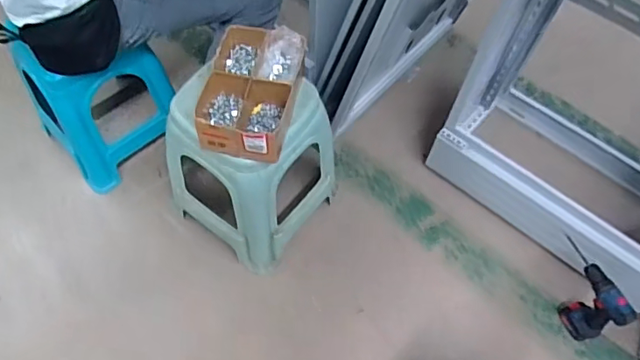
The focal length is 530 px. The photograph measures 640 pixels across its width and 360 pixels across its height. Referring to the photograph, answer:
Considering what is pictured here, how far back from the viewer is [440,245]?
153.8 cm

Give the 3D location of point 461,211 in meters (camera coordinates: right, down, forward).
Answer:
(0.410, 0.092, 1.579)

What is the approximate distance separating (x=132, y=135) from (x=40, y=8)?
1.651ft

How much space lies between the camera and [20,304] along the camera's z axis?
1.412m

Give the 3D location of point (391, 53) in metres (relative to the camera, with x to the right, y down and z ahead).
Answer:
(0.199, -0.355, 1.535)

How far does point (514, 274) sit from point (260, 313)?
2.301 feet

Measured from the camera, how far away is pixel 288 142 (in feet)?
3.950

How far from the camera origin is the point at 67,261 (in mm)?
1477

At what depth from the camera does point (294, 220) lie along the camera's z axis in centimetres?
144.6

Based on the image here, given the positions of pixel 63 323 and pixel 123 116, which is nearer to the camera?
pixel 63 323

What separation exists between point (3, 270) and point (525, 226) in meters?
1.473

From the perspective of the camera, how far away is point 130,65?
52.90 inches

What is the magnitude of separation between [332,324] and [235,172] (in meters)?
0.533

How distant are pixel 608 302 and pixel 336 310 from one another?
647 millimetres

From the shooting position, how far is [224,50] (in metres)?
1.169

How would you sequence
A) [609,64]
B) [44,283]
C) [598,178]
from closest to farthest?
[44,283] < [598,178] < [609,64]

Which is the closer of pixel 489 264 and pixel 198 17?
pixel 198 17

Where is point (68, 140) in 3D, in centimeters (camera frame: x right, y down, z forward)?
(-71.3, -11.4, 145.4)

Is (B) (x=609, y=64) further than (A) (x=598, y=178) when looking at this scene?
Yes

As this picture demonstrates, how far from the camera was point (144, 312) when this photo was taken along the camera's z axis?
1424mm

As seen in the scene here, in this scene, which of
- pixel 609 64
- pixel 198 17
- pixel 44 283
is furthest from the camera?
pixel 609 64

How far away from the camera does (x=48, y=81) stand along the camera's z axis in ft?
4.197

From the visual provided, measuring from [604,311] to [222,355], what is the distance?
0.938m
